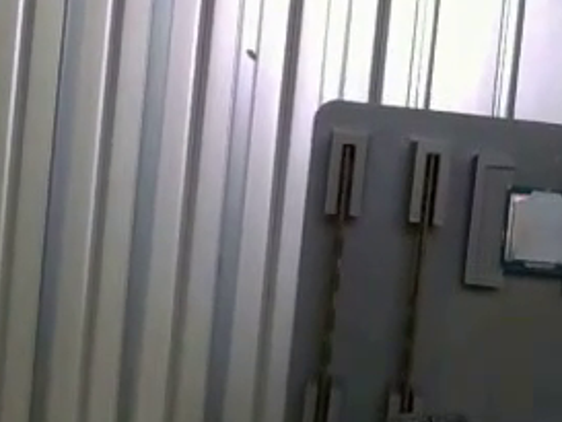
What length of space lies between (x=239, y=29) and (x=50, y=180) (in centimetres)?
10.9

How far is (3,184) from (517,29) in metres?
0.24

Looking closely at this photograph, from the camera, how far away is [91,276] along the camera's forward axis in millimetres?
382

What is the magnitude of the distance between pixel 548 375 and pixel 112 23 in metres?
0.25

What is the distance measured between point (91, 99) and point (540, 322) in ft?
0.74

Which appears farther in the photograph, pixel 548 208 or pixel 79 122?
pixel 79 122

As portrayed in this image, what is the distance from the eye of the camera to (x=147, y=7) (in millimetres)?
372

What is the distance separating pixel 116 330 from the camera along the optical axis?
1.254ft

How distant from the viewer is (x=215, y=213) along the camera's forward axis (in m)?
0.38

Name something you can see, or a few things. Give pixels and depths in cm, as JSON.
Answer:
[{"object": "ram", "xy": [414, 303], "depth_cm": 36.1}]

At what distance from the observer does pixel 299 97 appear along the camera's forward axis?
369 mm

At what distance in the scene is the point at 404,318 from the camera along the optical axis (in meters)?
0.36

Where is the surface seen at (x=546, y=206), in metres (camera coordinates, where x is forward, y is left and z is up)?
(0.345, -0.116, 0.002)

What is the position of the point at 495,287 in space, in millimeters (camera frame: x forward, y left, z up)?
(361, -97, -34)

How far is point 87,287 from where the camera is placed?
0.38 metres

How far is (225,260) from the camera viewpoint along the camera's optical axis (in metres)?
0.38

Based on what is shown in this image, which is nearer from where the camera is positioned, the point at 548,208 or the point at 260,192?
the point at 548,208
